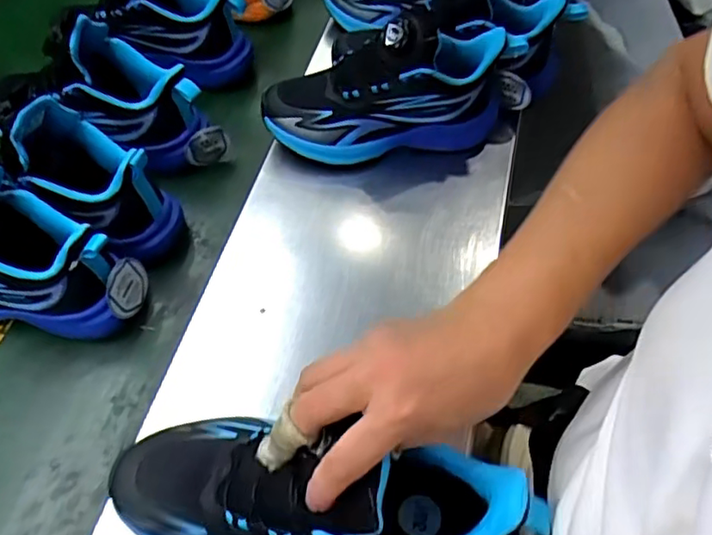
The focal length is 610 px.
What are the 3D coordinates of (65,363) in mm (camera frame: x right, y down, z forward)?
(-241, 79, 498)

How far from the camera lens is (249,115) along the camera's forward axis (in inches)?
25.94

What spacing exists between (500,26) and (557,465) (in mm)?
384

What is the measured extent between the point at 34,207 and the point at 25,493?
0.707ft

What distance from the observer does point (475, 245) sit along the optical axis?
0.562 m

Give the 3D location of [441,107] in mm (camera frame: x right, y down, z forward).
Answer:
(78, -147, 554)

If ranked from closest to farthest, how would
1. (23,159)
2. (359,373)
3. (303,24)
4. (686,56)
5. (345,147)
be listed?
(359,373)
(686,56)
(23,159)
(345,147)
(303,24)

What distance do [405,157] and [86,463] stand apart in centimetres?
38.3

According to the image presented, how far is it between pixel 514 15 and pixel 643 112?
281mm

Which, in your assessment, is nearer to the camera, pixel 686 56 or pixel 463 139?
pixel 686 56

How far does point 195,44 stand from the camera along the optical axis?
2.054 feet

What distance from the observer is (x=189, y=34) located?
617 mm

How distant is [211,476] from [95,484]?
0.135 metres

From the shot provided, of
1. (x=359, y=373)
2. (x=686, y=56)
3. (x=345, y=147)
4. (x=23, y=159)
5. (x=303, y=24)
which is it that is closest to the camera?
(x=359, y=373)

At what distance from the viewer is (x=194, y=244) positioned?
57.0 centimetres

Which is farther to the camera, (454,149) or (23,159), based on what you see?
(454,149)

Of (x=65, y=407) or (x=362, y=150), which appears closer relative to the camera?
(x=65, y=407)

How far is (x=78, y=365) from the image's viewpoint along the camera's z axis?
1.630 ft

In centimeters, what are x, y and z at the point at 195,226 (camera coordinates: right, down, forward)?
(-15.4, -4.0, 57.9)

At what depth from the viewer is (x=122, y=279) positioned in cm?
48.5

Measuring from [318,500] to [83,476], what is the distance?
0.748 ft

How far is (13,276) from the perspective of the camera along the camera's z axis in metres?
0.446

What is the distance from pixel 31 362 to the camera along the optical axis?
497 millimetres
